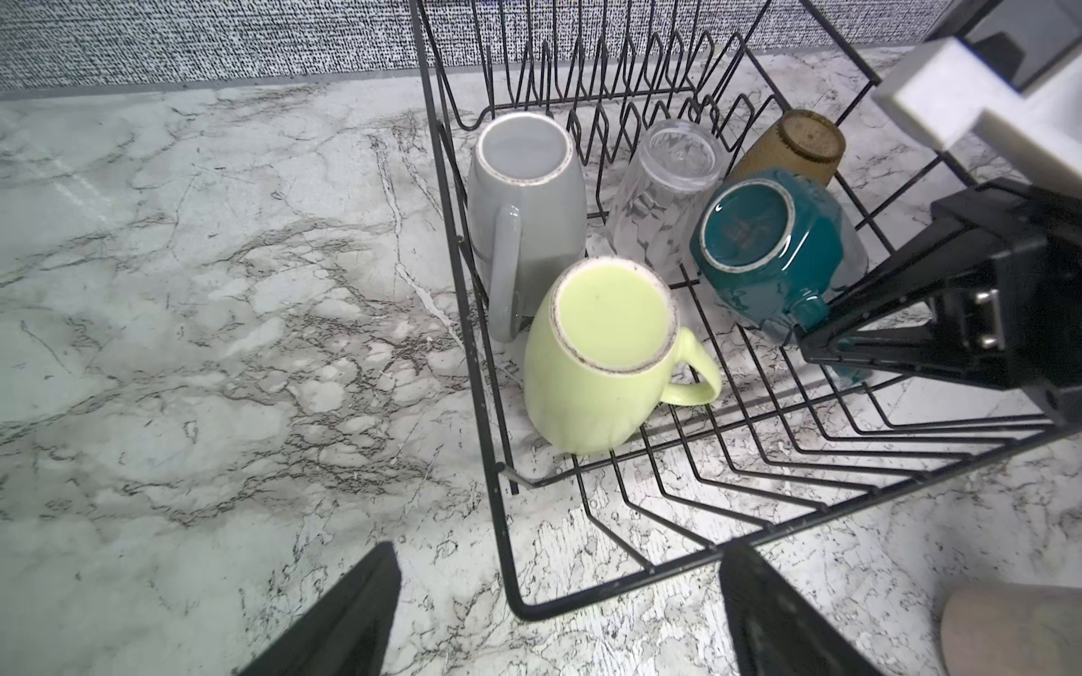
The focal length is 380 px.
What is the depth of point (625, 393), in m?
0.163
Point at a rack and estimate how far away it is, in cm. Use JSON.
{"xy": [798, 452], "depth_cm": 27.0}
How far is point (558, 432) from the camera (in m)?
0.201
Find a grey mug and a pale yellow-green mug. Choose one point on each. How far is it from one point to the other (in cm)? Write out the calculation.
Grey mug: pixel (527, 188), depth ≈ 19.6 cm
Pale yellow-green mug: pixel (606, 346), depth ≈ 15.9 cm
Gap across the image ≈ 8.4 cm
Depth gap = 19.6 - 15.9 = 3.7 cm
Distance = √(gap across the image² + depth gap²) = √(8.4² + 3.7²) = 9.2 cm
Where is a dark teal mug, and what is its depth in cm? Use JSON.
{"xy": [768, 249], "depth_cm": 18.8}
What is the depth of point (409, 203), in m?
0.342
